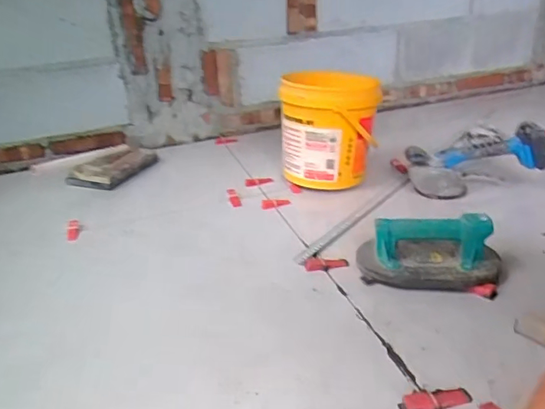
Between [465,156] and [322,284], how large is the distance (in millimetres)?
503

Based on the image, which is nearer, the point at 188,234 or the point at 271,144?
the point at 188,234

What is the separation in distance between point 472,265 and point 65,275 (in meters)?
0.738

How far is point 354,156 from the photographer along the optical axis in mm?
1113

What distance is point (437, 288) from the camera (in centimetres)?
77.7

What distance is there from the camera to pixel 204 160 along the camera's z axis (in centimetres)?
136.8

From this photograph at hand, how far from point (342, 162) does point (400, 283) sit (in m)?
0.400

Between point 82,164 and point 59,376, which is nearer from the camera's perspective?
point 59,376

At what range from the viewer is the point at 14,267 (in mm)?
956

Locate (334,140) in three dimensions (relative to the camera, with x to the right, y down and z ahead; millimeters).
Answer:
(141, -147, 1078)

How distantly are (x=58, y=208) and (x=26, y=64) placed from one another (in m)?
0.431

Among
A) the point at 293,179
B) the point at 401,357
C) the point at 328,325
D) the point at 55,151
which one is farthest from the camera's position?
the point at 55,151

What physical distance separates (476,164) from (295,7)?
790 mm

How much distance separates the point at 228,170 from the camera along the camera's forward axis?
4.284ft

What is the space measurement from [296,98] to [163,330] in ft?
1.943

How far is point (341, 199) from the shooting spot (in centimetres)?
116.2

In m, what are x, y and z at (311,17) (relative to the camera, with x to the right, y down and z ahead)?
(0.130, -0.629, 1.581)

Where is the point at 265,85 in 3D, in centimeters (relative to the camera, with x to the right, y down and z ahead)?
(-2.5, -40.0, 157.6)

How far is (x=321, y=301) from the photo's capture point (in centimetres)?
78.1

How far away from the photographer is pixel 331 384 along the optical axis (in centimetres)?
62.8

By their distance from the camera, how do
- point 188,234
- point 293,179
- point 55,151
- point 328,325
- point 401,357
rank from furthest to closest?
point 55,151, point 293,179, point 188,234, point 328,325, point 401,357

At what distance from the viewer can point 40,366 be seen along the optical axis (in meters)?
0.691

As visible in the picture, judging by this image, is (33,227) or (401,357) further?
(33,227)
